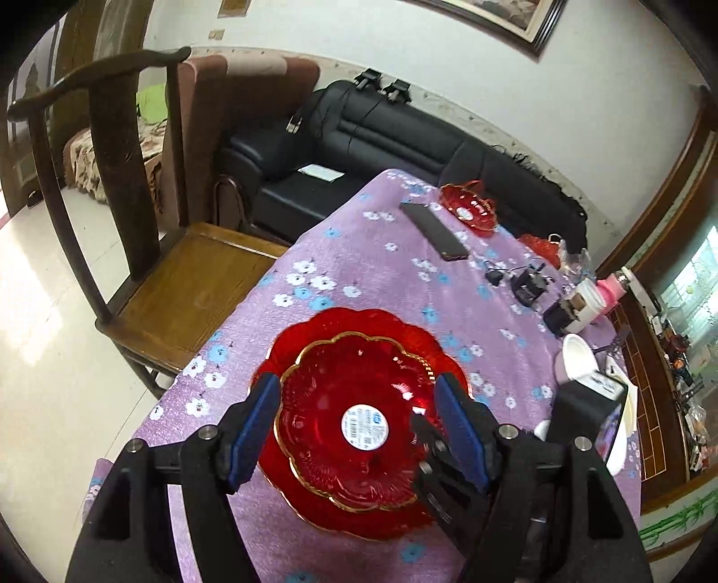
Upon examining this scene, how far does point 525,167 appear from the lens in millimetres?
1261

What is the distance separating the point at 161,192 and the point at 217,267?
33.53 inches

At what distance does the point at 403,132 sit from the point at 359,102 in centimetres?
29.5

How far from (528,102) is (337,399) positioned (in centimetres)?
180.5

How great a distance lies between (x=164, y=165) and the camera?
0.899 m

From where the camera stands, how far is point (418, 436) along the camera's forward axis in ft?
0.615

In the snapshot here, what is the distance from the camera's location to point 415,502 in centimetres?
17.3

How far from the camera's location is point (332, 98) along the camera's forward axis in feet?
3.935

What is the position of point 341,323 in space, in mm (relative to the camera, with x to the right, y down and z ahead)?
(-15, 18, 250)

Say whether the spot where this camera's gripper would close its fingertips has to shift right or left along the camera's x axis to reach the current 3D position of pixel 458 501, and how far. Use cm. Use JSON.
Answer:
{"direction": "right", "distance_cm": 5.5}

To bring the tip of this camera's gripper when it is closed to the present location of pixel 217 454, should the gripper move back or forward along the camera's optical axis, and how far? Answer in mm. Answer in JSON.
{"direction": "back", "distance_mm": 62}

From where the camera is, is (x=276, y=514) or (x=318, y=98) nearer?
(x=276, y=514)

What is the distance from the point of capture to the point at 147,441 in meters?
0.154

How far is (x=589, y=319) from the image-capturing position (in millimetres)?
445

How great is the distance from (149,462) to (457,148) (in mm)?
1564

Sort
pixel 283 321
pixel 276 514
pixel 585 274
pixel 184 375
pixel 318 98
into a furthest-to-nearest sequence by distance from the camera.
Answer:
pixel 318 98 > pixel 585 274 > pixel 283 321 > pixel 184 375 > pixel 276 514

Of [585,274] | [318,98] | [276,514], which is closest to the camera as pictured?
[276,514]

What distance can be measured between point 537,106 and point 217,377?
6.177ft

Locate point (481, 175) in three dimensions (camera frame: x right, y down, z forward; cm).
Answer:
(65.4, -67.7, 124.9)

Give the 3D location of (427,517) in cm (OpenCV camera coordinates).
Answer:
(5.3, 16.4, 15.9)

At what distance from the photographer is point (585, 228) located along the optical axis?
122.6cm

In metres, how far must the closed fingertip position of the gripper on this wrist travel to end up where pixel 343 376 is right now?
0.117

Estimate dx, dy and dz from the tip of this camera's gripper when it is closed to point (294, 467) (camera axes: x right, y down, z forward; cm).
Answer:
(-4.5, 8.2, 3.7)

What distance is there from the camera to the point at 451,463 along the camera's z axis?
5.81 inches

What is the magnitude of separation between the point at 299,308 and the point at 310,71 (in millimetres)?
1634

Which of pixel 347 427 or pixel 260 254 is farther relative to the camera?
pixel 260 254

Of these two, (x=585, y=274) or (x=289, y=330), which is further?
(x=585, y=274)
